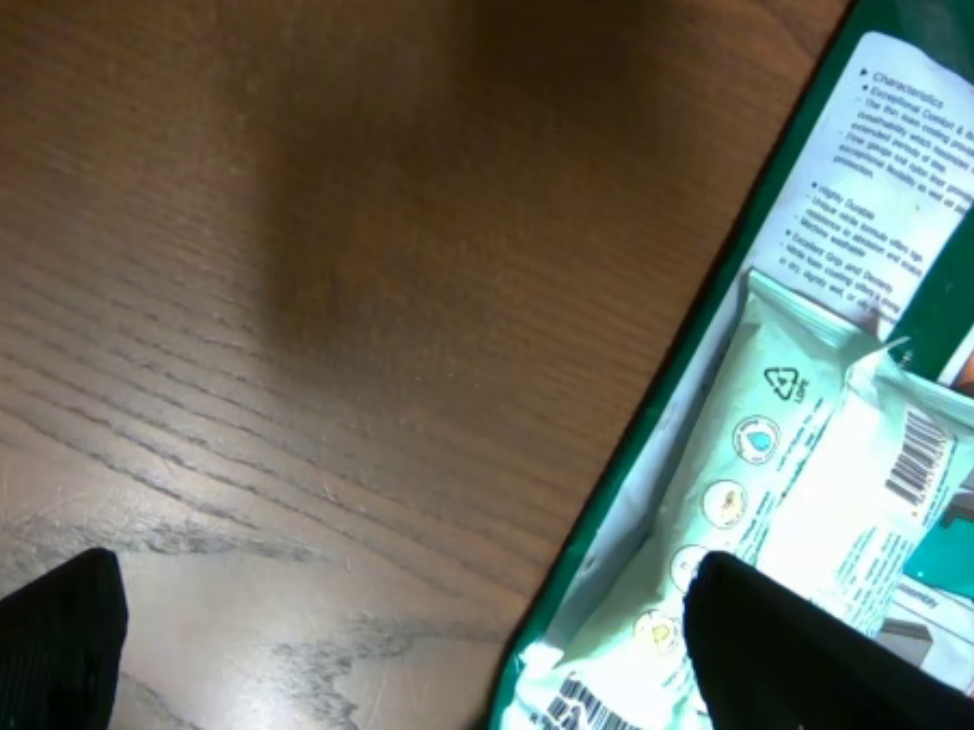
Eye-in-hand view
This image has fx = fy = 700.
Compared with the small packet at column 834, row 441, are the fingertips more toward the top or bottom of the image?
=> Bottom
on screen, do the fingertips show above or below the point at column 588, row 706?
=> Above
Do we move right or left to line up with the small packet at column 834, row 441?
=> Right
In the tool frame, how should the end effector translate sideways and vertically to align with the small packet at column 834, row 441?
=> Right by 11.7 centimetres, then down by 3.4 centimetres
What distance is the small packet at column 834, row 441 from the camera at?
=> 18.6 centimetres
